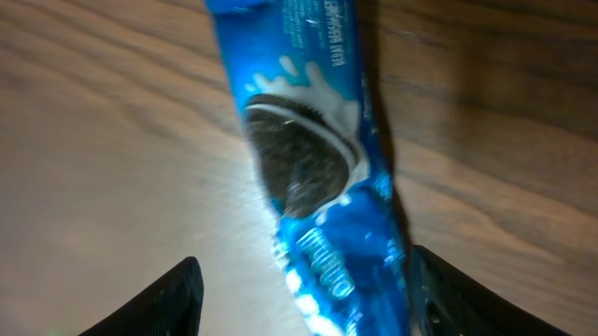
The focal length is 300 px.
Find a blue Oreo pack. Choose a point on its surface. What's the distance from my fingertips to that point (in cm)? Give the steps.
Where the fingertips would meet: at (295, 278), depth: about 9.5 cm
Blue Oreo pack: at (287, 38), depth: about 9.3 cm
Forward = object depth - fingertip depth = 9.3 - 9.5 = -0.2 cm
Right of the fingertips: about -0.3 cm
Down from the fingertips: about -7.4 cm
Total distance = sqrt(forward^2 + right^2 + down^2) = sqrt((-0.2)^2 + (-0.3)^2 + (-7.4)^2) = 7.4 cm
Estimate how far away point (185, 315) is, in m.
0.08
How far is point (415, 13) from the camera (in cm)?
10.4
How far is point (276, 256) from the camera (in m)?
0.16
